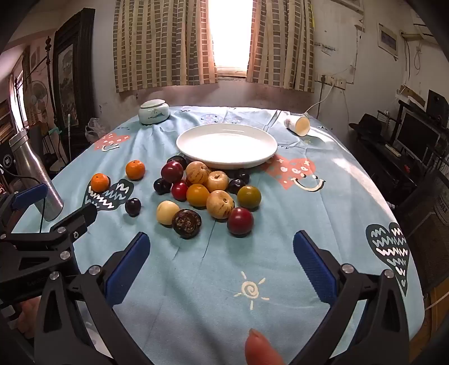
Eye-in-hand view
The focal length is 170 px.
Compared to 20 millimetres, is the dark wrinkled fruit at pixel (187, 223) wider? Reply YES or NO.
YES.

Nearer to camera: the light-blue tablecloth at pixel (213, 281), or the pale yellow fruit at pixel (167, 212)?
The light-blue tablecloth.

How far apart, point to point, are the dark red plum at pixel (240, 221) and the pale yellow fruit at pixel (167, 212) (mm)? Roughly is fine. Write numbers in words.
One hundred six millimetres.

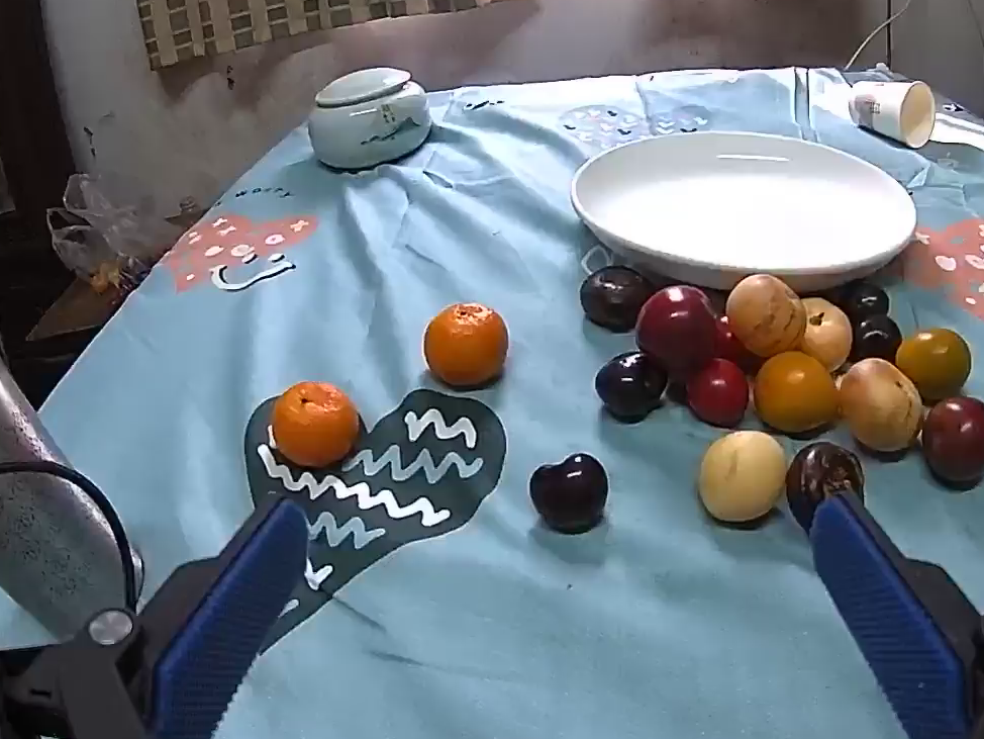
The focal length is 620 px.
Compared to 73 millimetres, is the lone dark cherry-like fruit wider? Reply YES or NO.
NO.

Nearer to camera: the lone dark cherry-like fruit, or the lidded ceramic jar?
The lone dark cherry-like fruit.

How far apart, point to point, are the lone dark cherry-like fruit at pixel (567, 492) and the lidded ceramic jar at pixel (370, 118) (mm)? Roughly is fine. Write numbers in words.
Four hundred eighty-nine millimetres.

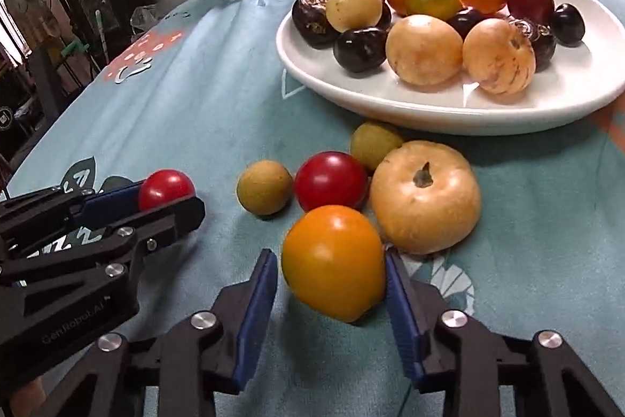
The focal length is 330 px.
Compared to 80 millimetres, is the yellow apple-like fruit wider? Reply YES or NO.
NO.

Nearer to camera: the orange tomato, or the white plate?
The orange tomato.

How far apart, point to point, are the white plate at pixel (595, 77) and the yellow apple-like fruit at pixel (424, 196) (mm)? Roughly is fine. Write numbers in words.
One hundred fifty-three millimetres.

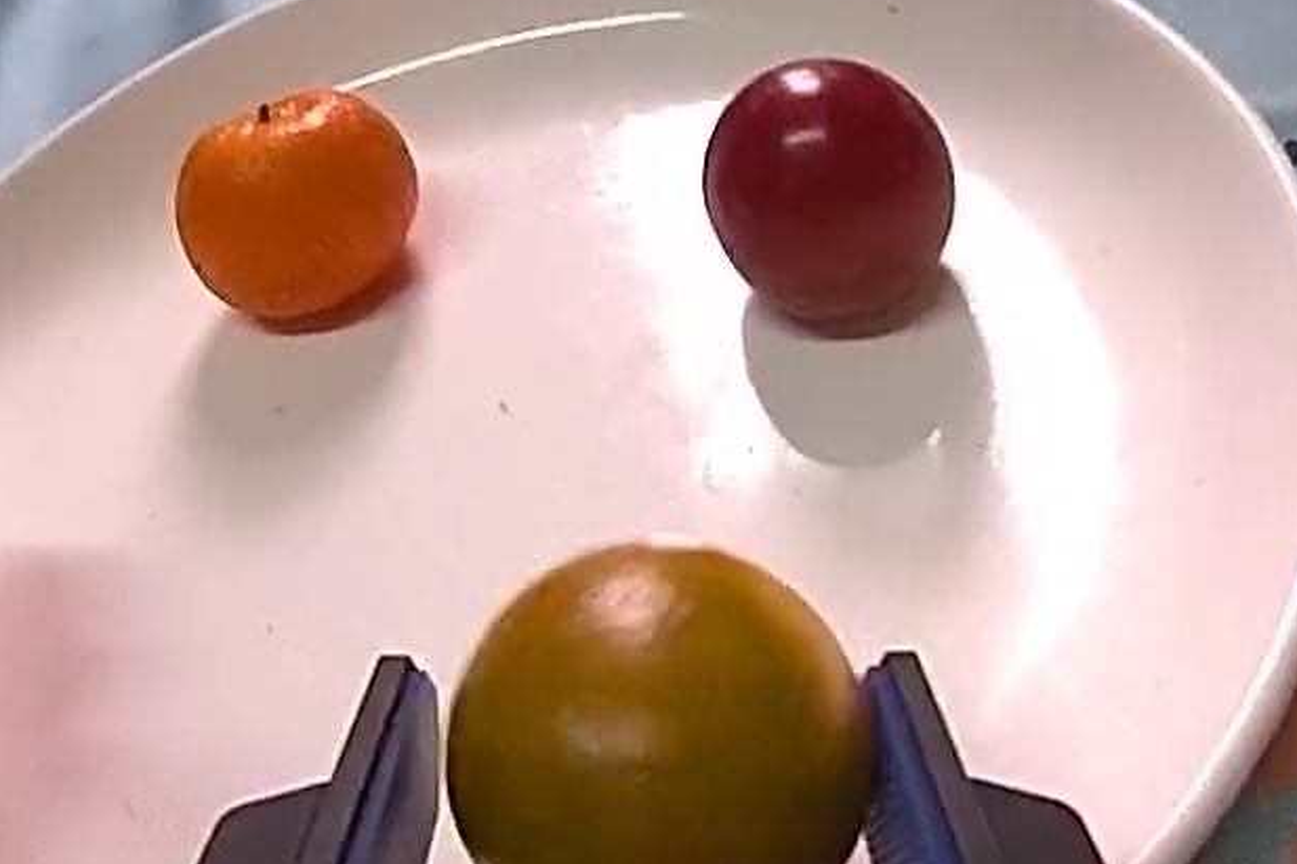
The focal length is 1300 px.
Compared to 20 millimetres, is the plum wider? Reply YES or NO.
YES.

Nearer to camera: the plum, or the greenish-orange fruit?
The greenish-orange fruit.

How far apart, point to point, are the mandarin at pixel (295, 207) and the greenish-orange fruit at pixel (659, 755) (mm)? Roughly is fine. Write numbers in words.
One hundred forty-six millimetres.

